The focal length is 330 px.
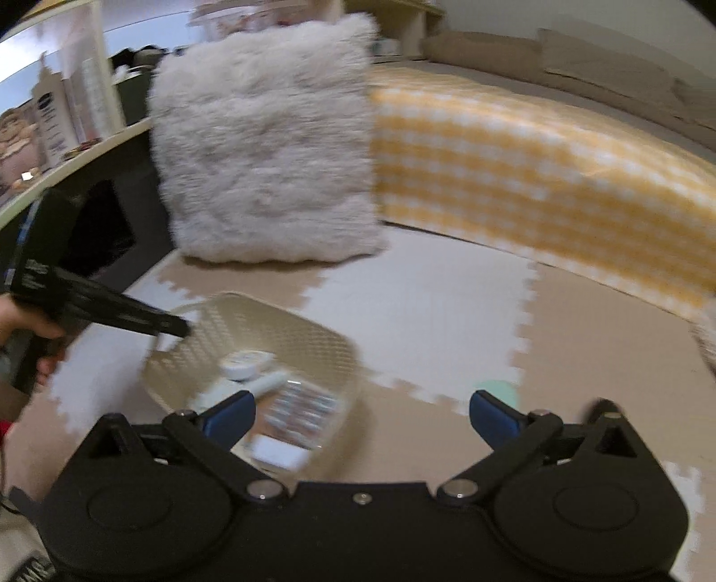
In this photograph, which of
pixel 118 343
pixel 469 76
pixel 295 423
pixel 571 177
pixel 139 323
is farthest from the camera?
pixel 469 76

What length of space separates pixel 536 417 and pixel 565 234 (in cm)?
43.4

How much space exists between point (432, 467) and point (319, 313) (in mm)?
238

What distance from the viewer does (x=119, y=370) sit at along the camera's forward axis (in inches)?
14.55

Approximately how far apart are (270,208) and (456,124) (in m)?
0.27

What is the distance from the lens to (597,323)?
376 mm

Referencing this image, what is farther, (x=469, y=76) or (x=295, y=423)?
(x=469, y=76)

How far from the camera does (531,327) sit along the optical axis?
1.252 ft

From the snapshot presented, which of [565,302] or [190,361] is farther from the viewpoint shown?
[565,302]

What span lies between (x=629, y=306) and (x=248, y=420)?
0.53m

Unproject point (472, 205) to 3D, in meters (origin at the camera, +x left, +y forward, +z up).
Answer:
(-0.159, 0.463, 0.158)

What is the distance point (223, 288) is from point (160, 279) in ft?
0.49

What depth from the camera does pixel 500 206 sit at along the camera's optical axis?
437 millimetres

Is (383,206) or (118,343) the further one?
(383,206)

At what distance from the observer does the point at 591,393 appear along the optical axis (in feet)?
1.00

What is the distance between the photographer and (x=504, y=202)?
429 millimetres

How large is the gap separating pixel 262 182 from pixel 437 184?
25.1cm

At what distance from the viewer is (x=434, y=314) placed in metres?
0.41

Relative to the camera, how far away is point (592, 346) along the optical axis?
350 mm

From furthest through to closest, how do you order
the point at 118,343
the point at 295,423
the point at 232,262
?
the point at 232,262, the point at 118,343, the point at 295,423

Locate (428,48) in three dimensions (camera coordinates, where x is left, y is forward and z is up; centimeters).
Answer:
(-28.1, 113.9, 118.0)

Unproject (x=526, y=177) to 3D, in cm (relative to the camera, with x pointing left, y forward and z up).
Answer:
(-21.2, 38.0, 17.7)

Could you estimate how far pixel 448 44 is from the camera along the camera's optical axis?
1108 millimetres
